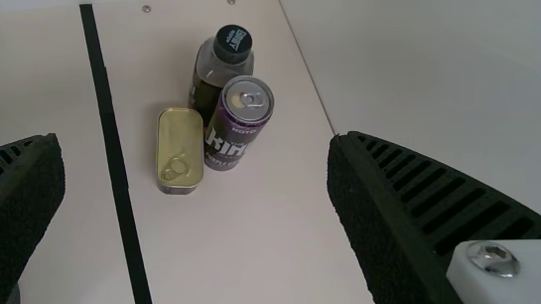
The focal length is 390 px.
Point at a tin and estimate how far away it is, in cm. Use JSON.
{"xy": [178, 149], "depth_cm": 47.1}
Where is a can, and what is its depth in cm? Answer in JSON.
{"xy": [238, 125], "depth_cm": 39.4}
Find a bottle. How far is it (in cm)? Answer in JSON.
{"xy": [216, 75], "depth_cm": 43.0}
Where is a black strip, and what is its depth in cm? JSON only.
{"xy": [118, 179], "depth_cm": 48.8}
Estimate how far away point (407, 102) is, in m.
0.438
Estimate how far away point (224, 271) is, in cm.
46.5
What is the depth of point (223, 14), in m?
0.633
